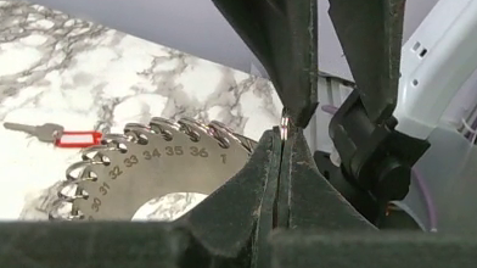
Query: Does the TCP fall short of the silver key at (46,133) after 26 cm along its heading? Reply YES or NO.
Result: NO.
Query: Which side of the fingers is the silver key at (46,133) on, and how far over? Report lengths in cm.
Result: About 24.8 cm to the left.
